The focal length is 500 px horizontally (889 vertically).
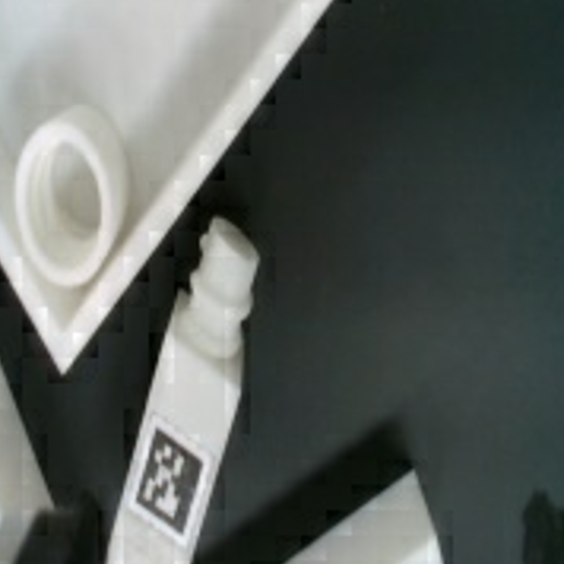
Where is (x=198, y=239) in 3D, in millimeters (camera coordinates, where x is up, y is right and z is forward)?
(10, -35, 205)

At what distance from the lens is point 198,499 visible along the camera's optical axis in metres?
0.20

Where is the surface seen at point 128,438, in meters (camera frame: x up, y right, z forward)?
(-0.039, -0.067, 0.219)

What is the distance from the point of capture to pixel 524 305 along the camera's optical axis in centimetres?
21.8

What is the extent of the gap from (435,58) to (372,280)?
0.06 metres

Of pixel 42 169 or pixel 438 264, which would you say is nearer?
pixel 42 169

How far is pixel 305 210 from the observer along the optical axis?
0.676 feet

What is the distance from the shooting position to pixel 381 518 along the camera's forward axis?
223mm

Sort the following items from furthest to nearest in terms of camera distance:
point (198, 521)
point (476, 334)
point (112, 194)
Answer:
point (476, 334), point (198, 521), point (112, 194)

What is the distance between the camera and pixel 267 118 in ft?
0.65

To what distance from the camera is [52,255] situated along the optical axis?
17.9 cm

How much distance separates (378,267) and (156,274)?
93 mm

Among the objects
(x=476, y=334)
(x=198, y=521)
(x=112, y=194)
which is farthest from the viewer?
(x=476, y=334)

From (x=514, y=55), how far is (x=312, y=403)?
0.12 metres

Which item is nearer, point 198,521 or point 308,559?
point 198,521

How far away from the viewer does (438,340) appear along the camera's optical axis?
219 mm

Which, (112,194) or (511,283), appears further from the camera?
(511,283)

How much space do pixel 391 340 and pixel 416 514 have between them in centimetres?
4.3

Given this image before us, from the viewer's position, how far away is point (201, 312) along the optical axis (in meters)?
0.19

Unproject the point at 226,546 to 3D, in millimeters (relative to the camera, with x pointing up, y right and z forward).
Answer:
(-69, -26, 231)

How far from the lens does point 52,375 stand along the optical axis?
0.21 m

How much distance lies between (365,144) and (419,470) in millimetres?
89

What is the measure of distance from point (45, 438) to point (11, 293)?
0.04 metres
